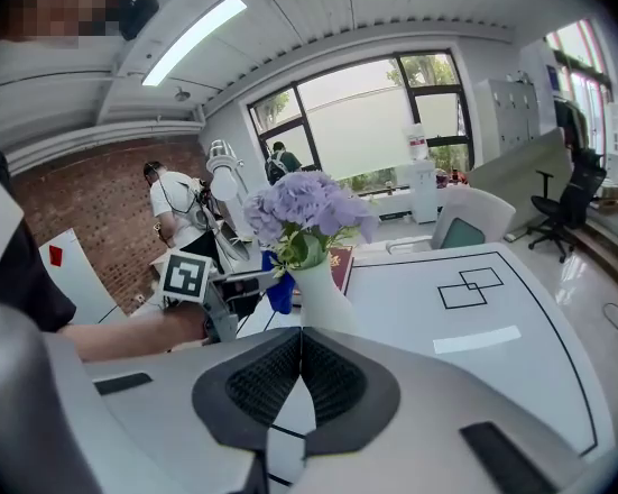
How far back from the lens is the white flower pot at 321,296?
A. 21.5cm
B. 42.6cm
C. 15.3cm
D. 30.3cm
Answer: A.
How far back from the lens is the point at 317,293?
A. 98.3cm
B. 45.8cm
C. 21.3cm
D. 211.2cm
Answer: C.
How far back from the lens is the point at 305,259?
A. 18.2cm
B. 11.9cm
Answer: A.
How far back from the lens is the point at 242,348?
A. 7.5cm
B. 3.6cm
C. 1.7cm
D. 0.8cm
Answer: A.
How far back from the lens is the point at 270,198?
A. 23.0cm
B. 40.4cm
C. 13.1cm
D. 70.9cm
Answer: C.
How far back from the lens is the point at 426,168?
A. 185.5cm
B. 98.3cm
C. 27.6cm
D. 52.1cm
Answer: A.
